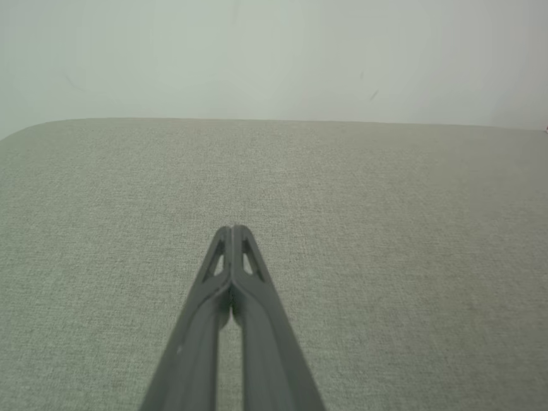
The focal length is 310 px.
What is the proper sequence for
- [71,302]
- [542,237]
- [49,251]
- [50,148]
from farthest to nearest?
[50,148] > [542,237] > [49,251] > [71,302]

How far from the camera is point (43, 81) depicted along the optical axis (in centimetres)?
54.1

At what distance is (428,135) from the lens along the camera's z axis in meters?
0.446

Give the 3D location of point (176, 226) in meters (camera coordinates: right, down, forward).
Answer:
(-0.078, 0.017, 0.236)

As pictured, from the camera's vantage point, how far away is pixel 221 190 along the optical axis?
281 millimetres

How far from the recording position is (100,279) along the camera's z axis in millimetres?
192

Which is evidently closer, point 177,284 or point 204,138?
point 177,284

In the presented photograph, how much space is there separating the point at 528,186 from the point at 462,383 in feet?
0.831

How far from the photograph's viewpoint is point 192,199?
0.871ft

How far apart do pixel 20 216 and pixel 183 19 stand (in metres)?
0.457

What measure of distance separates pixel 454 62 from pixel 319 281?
2.023 feet

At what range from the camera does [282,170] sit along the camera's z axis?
1.041 ft

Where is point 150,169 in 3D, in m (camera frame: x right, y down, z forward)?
(-0.128, -0.038, 0.307)

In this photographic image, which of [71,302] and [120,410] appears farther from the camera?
[71,302]

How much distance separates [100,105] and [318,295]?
59.4cm

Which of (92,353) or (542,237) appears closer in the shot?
(92,353)

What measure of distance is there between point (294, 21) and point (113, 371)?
1.977 feet

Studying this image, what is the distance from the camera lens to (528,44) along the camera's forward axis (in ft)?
2.072

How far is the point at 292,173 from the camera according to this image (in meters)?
0.312

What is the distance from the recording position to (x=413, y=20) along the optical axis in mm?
591

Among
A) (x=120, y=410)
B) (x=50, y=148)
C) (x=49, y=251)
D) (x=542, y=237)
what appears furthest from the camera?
(x=50, y=148)

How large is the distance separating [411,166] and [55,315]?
350 mm

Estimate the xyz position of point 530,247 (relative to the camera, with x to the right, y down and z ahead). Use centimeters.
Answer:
(19.9, 3.3, 25.8)
